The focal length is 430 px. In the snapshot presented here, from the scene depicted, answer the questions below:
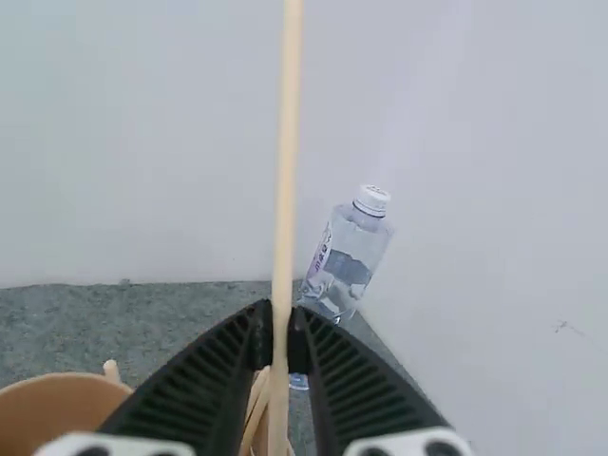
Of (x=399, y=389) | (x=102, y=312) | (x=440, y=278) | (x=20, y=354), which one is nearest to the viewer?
(x=399, y=389)

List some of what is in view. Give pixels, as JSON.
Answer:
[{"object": "clear plastic water bottle", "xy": [347, 260]}, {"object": "upright chopstick", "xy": [285, 153]}]

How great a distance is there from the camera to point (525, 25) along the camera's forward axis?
463 millimetres

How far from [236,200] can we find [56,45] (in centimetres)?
25.1

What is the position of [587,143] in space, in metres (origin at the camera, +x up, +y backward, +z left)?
(0.081, -0.413, -0.264)

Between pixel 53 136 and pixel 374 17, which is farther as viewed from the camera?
pixel 374 17

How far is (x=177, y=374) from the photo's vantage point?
0.09 metres

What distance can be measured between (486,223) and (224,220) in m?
0.32

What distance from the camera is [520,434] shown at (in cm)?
45.2

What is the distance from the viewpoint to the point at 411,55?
559 millimetres

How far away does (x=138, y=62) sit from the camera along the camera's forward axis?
1.355 feet

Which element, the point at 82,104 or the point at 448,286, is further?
the point at 448,286

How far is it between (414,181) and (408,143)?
0.06 meters

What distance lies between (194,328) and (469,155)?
382mm

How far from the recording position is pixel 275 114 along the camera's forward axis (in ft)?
1.69

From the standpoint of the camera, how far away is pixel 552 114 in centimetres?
44.0

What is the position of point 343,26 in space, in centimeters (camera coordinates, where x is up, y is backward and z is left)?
(23.3, -49.6, -3.5)

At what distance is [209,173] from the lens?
51.3 centimetres
